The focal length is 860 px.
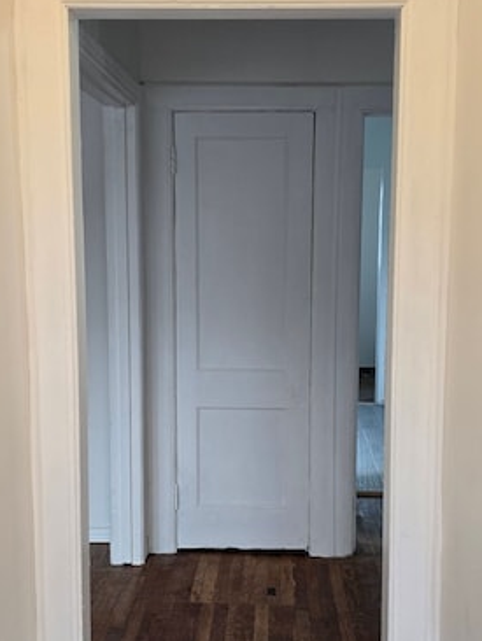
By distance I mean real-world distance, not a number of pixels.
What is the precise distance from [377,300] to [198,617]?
619 centimetres

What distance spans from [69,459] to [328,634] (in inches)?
62.2

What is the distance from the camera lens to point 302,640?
3140mm

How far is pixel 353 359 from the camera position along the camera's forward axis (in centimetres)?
385

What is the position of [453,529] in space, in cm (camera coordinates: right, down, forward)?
(48, 47, 193)

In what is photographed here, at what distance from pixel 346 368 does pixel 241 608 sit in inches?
44.4

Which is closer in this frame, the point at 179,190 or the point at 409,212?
the point at 409,212

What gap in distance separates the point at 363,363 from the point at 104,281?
6.35 meters

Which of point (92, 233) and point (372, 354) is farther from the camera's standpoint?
point (372, 354)

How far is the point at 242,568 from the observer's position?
382 centimetres

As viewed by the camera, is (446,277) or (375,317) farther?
(375,317)

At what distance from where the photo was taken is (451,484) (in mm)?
1949

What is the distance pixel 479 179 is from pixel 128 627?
2.26 meters

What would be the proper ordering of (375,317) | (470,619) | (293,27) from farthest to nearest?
(375,317)
(293,27)
(470,619)

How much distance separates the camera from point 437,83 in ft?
6.42

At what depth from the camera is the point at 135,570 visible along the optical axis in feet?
12.4

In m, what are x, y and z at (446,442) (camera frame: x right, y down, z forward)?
(0.48, 0.28, 2.00)

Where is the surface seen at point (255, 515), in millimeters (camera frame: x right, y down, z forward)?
(65, 902, 3953)

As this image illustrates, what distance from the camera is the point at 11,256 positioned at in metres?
1.92

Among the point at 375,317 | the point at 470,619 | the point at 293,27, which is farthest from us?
the point at 375,317

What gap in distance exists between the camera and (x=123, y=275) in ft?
12.1

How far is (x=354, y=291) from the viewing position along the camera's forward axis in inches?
150

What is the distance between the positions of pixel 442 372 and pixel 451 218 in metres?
0.36
